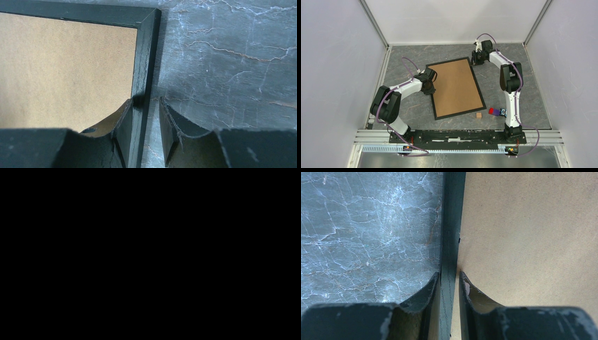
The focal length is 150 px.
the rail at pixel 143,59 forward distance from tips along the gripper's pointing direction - 24 mm
